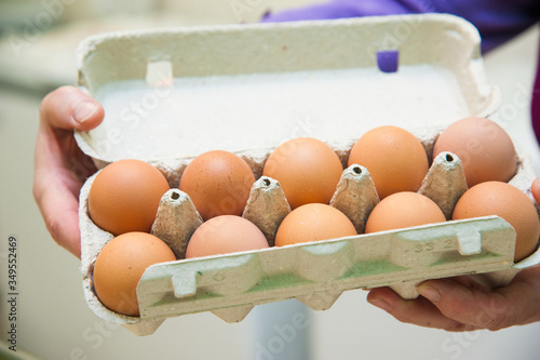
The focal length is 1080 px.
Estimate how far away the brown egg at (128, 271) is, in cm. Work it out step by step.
Opposite edges: (152, 234), (104, 306)
True size ≈ 4.1 cm
Size in pixels = √((152 − 104)² + (306 − 234)²) = 87 px
Depth = focal length × true size / size in pixels = 1080 × 4.1 / 87 = 50.9 cm
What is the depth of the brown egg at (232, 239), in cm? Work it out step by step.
Opposite edges: (185, 255), (268, 245)
True size ≈ 4.1 cm
Size in pixels = √((268 − 185)² + (255 − 245)²) = 84 px
Depth = focal length × true size / size in pixels = 1080 × 4.1 / 84 = 52.7 cm
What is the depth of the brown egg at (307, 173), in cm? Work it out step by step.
Opposite edges: (262, 172), (342, 172)
True size ≈ 4.1 cm
Size in pixels = 342 − 262 = 80 px
Depth = focal length × true size / size in pixels = 1080 × 4.1 / 80 = 55.4 cm
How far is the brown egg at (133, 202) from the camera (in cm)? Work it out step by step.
Opposite edges: (90, 188), (169, 188)
True size ≈ 4.0 cm
Size in pixels = 169 − 90 = 79 px
Depth = focal length × true size / size in pixels = 1080 × 4.0 / 79 = 54.7 cm
